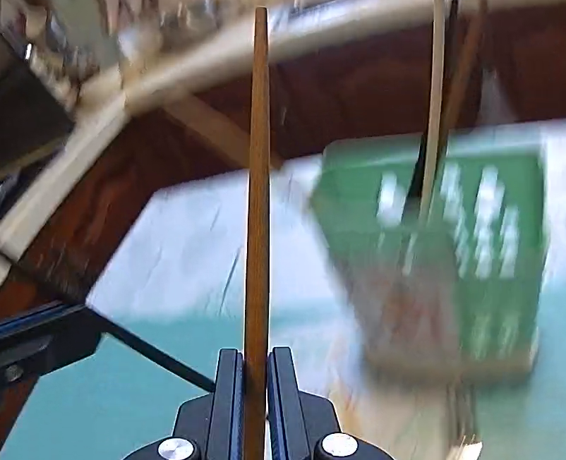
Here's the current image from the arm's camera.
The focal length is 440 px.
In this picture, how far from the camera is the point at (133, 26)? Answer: 0.983 metres.
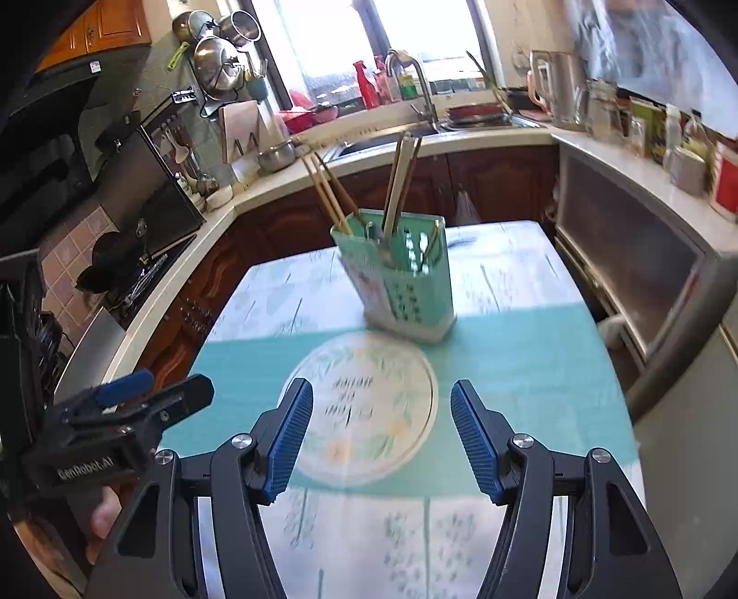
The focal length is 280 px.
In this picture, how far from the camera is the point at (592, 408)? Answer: 0.239 metres.
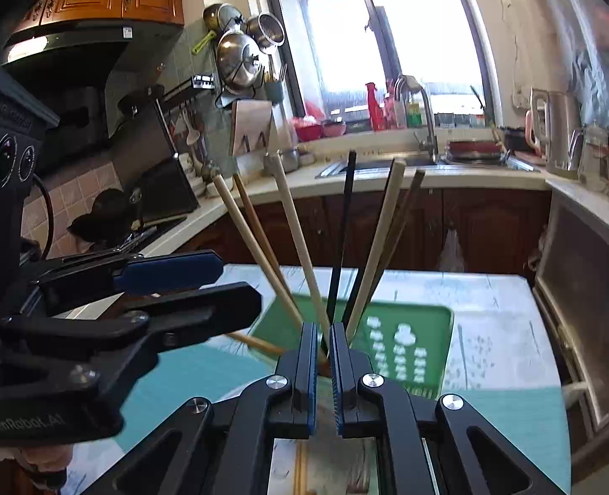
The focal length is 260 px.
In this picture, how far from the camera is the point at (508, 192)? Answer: 0.543 metres.
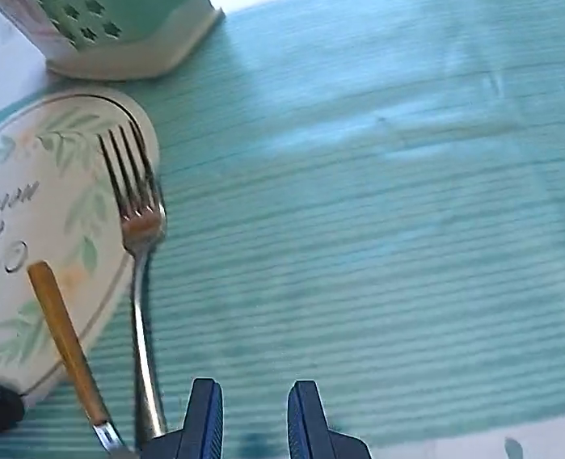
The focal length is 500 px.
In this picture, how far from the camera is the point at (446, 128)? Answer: 0.187 metres.
